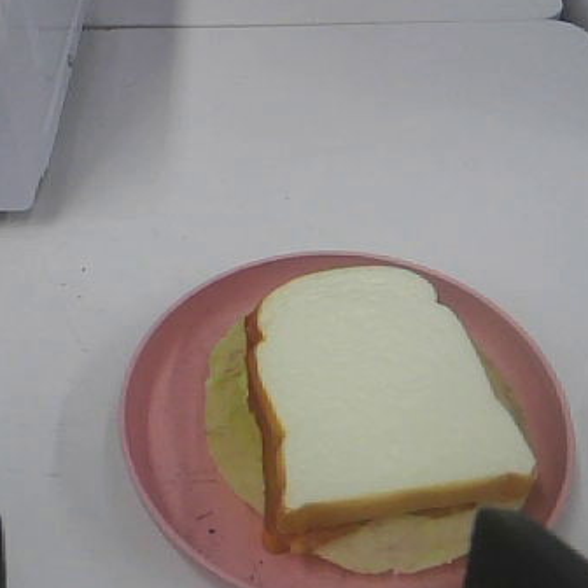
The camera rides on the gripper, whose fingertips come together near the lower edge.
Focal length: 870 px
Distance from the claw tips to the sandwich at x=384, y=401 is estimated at 26.4 centimeters.
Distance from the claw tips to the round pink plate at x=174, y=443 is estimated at 29.7 centimeters.
